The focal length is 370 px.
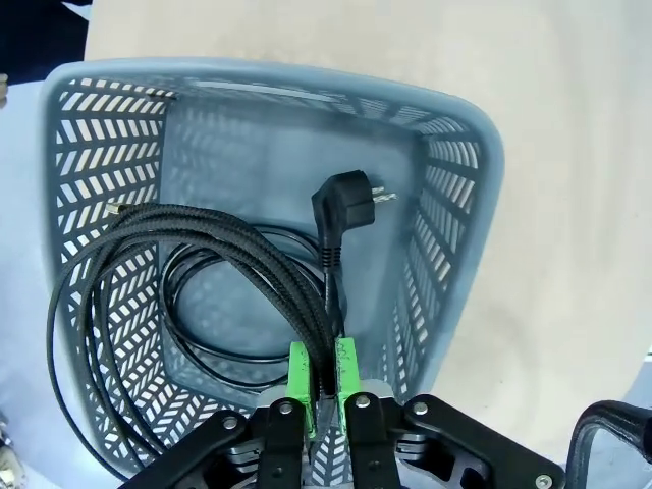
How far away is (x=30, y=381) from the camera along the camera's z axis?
1727 millimetres

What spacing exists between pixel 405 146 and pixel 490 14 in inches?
4.72

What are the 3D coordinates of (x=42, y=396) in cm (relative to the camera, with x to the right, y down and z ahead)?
(-183.9, 95.8, 174.9)

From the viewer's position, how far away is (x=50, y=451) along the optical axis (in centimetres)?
197.9

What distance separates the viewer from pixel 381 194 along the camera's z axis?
0.255 metres

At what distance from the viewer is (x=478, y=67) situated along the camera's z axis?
22.1 cm

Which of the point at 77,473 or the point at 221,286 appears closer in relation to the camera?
the point at 221,286

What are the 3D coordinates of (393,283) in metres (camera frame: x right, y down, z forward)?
(0.053, 0.026, 0.280)

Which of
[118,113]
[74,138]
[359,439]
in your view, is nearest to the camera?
[359,439]

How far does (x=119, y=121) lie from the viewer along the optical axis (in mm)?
206

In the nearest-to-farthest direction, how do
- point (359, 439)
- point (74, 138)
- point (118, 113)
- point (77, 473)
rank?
point (359, 439), point (74, 138), point (118, 113), point (77, 473)

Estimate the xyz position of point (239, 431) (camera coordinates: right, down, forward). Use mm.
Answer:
(-23, 50, 91)

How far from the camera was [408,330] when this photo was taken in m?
0.211

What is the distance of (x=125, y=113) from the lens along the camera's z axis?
0.688ft

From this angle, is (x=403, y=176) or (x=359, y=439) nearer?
(x=359, y=439)

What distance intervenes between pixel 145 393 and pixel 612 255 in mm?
446

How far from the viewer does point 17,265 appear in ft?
4.651

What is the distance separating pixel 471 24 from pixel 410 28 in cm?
4.5

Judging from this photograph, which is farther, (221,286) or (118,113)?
(221,286)

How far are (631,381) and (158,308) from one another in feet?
1.651

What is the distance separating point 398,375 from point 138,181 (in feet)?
0.733

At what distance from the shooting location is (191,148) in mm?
263

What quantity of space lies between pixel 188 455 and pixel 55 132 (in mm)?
177
